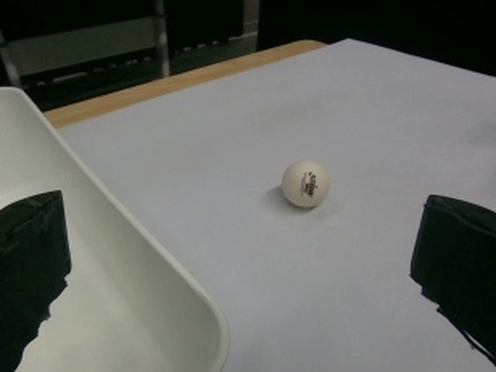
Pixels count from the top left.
(1) Length of the straight line joining the white ball @ (306, 184) and the white tray @ (132, 332), in inches?
Solution: 6.6
(2) Edge to edge, how wide is the white ball @ (306, 184), in inches?
Solution: 1.5
(3) The white tray @ (132, 332) — depth, in inches?
Solution: 8.4
(4) Could you estimate how far the white ball @ (306, 184) is from the camera, in inches?
Solution: 11.0
